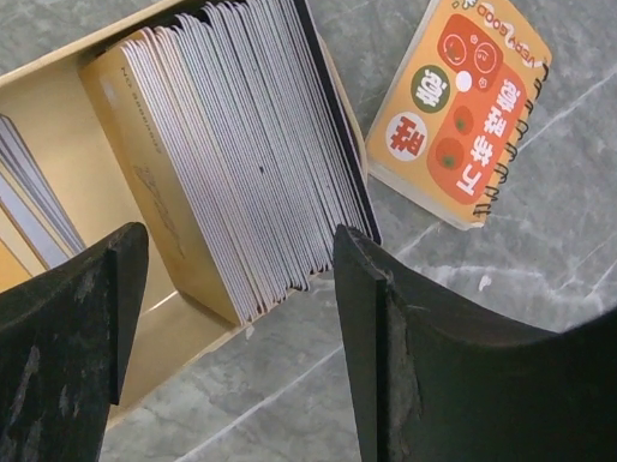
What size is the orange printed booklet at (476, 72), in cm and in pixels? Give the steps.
Physical span ≈ 11.0 cm
Endpoints: (415, 202), (510, 1)
Span in the image = √((510 - 415)² + (202 - 1)²) = 222 px
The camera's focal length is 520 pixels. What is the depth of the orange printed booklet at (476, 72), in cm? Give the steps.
Depth = focal length · physical span / span in the image = 520 · 11.0 / 222 = 25.8 cm
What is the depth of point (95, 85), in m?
0.165
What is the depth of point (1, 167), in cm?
16.4
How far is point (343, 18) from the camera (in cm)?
22.8
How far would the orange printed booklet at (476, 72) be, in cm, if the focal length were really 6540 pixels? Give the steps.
Depth = focal length · physical span / span in the image = 6540 · 11.0 / 222 = 324.1 cm
